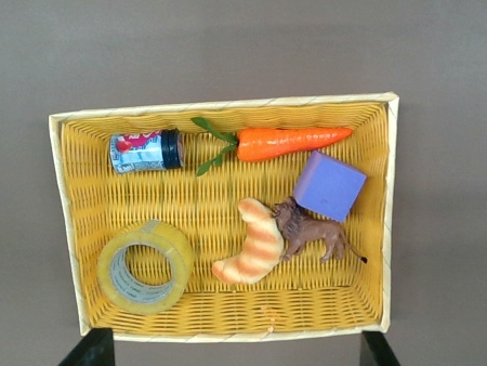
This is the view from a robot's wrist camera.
Question: For someone opposite the camera, to bring the tape closer to the croissant, should I say move it to your right or left? Answer in JSON.
Answer: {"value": "left"}

Question: Which arrow key, right or left, moves a cursor on this image from the croissant toward the tape? Answer in JSON.
Answer: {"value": "left"}

